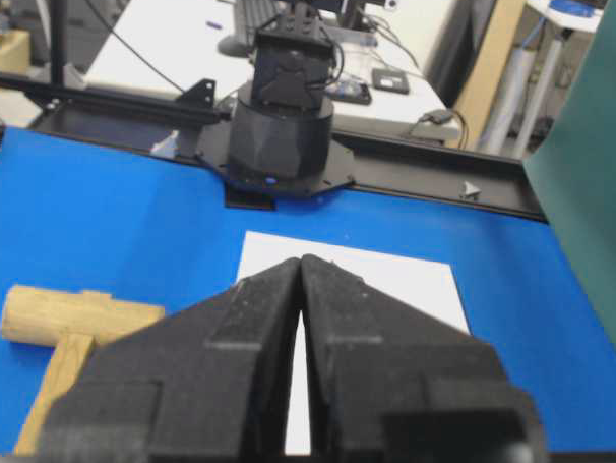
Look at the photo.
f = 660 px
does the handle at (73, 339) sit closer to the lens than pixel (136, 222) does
Yes
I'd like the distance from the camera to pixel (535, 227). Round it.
32 inches
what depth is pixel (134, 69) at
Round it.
45 inches
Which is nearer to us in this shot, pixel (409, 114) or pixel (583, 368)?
Pixel (583, 368)
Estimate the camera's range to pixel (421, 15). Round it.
71 inches
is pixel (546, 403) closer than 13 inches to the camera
No
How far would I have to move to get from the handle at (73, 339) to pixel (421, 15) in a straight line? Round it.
61 inches
